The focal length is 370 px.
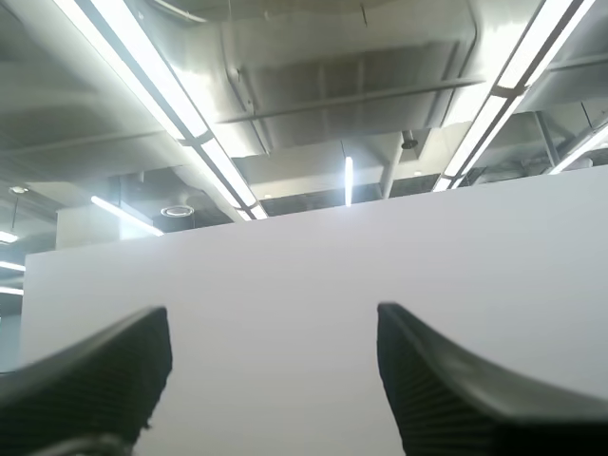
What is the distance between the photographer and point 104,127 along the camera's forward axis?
183.6 centimetres

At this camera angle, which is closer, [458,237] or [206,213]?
[458,237]

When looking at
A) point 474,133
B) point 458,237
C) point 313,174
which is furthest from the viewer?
point 313,174

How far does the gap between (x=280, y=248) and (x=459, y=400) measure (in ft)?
2.247

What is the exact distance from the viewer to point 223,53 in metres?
1.491

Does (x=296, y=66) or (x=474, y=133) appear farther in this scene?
(x=474, y=133)

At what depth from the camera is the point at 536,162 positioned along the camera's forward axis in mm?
3482

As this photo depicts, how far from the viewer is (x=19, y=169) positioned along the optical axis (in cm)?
198.9

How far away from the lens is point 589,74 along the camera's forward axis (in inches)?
82.89

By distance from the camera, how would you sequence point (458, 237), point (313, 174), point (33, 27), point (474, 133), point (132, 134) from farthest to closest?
point (313, 174) → point (474, 133) → point (132, 134) → point (33, 27) → point (458, 237)

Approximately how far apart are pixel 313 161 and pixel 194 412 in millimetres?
2281

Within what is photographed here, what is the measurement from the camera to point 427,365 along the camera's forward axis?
7.4 cm

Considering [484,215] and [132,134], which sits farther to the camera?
[132,134]

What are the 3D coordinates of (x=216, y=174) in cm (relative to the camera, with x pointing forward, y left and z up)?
(158.3, 40.5, 22.6)

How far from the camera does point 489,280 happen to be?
65.6cm

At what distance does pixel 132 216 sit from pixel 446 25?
87.08 inches

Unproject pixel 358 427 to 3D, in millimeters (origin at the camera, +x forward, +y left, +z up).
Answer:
(597, -78, -326)

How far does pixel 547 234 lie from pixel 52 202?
2.825 metres

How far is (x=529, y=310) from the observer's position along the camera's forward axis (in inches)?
24.50

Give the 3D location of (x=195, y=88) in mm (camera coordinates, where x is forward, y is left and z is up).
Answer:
(1547, 486, 582)

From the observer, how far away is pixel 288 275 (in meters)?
0.717

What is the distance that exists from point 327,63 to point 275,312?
122.1cm

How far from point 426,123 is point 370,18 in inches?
27.40
